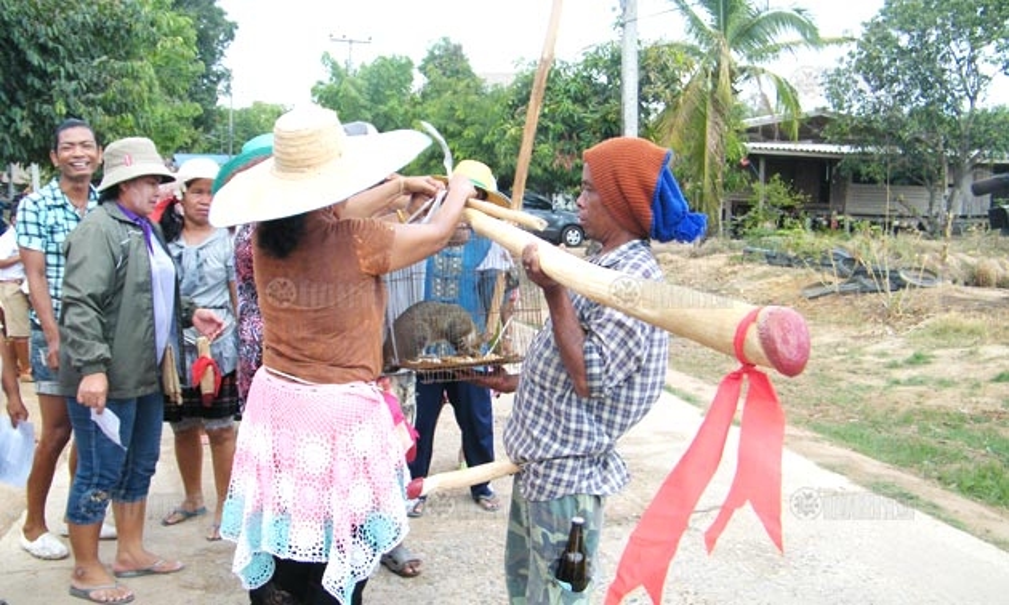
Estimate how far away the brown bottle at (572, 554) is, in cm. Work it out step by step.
Opposite edges: (574, 517), (574, 592)
Physical size ≈ 19.6 cm
Size in the image = 592 - 517 = 75 px
Focal length ≈ 890 px
Distance = focal length · physical size / size in the image = 890 · 19.6 / 75 = 232.6 cm
